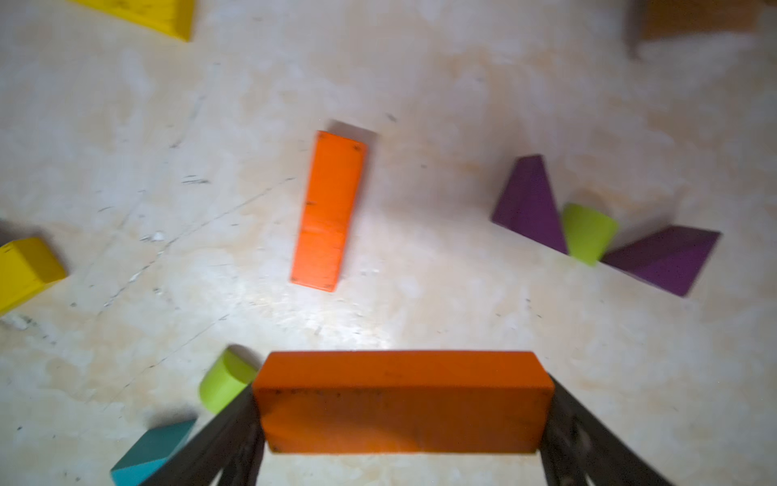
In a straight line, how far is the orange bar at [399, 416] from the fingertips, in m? About 0.012 metres.
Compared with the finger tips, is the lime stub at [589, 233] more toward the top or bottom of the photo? The lime stub at [589, 233] is nearer the top of the photo than the finger tips.
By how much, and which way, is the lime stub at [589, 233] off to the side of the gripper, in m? 0.127 metres right, roughly.
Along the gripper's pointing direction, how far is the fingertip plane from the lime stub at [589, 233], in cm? The lime stub at [589, 233] is 9.6 centimetres ahead.
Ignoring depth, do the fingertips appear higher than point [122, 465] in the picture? Yes.
